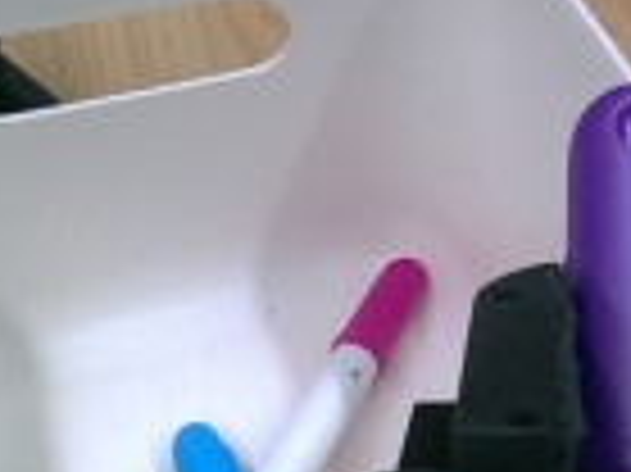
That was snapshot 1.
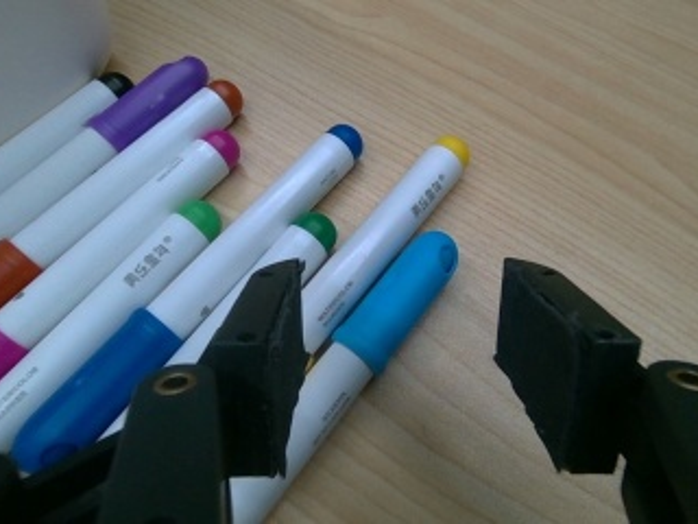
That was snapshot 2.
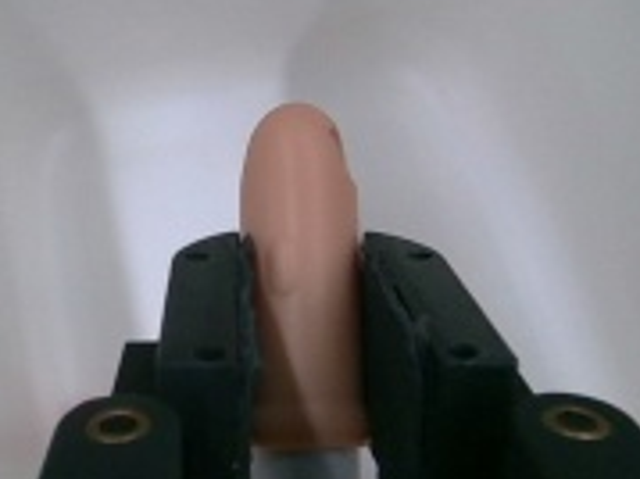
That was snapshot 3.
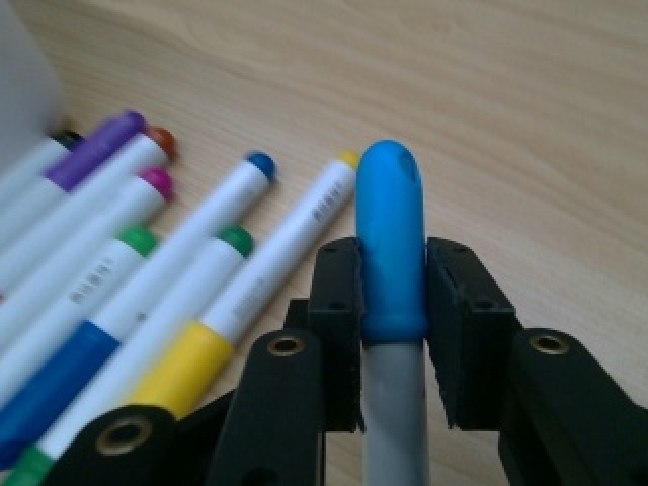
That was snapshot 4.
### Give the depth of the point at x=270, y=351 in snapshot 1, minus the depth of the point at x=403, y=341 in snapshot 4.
23.0 cm

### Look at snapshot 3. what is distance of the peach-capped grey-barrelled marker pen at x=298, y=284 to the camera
10.0 cm

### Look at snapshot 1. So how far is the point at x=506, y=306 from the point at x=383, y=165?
20.9 cm

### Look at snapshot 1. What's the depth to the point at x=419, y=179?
30.2 cm

